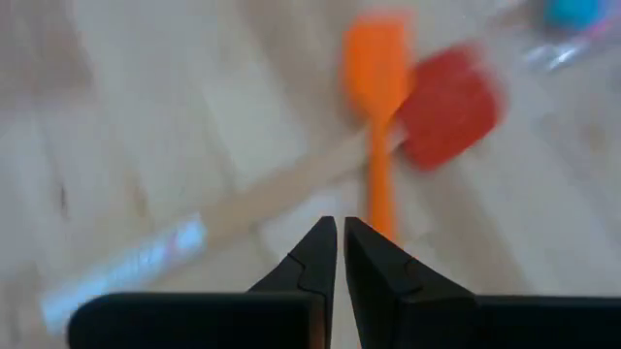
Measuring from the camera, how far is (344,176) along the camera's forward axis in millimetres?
182

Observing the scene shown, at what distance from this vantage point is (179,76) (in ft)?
0.596

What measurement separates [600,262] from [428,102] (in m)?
0.147

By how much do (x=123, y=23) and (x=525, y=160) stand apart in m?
0.265

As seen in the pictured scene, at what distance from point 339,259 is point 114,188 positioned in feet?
0.400

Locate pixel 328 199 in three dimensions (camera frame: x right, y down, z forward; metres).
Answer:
(0.009, 0.012, 0.177)

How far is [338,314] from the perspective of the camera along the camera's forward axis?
16.2 cm

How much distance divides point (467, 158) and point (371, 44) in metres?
0.093

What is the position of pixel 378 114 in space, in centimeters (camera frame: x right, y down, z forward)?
(3.8, -3.5, 17.9)

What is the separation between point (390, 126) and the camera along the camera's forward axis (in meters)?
0.184

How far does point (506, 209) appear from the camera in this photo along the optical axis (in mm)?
195

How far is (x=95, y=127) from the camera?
166mm

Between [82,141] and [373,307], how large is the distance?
0.169m

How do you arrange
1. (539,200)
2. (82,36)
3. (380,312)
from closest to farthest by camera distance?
(380,312) < (82,36) < (539,200)

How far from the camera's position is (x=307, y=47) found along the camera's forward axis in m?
0.201

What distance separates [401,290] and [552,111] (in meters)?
0.233

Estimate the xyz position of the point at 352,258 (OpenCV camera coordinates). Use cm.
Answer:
(1.1, 2.3, 8.8)

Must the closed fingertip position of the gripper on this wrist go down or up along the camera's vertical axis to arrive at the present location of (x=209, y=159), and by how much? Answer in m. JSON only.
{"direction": "up", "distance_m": 0.028}

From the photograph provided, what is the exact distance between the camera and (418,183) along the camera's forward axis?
0.620 feet

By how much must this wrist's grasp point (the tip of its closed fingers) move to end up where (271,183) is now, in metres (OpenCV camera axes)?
(-0.033, -0.015, 0.065)

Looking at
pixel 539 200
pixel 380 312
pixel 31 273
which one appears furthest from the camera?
pixel 539 200

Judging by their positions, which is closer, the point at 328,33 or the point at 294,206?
the point at 294,206

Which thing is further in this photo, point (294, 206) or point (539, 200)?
point (539, 200)

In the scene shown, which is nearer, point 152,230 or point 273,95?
point 152,230

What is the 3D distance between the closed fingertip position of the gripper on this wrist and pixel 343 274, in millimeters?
68

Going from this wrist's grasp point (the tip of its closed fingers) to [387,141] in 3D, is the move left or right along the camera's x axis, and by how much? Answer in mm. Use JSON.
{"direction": "right", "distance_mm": 33}

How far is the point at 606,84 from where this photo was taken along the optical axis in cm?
23.7
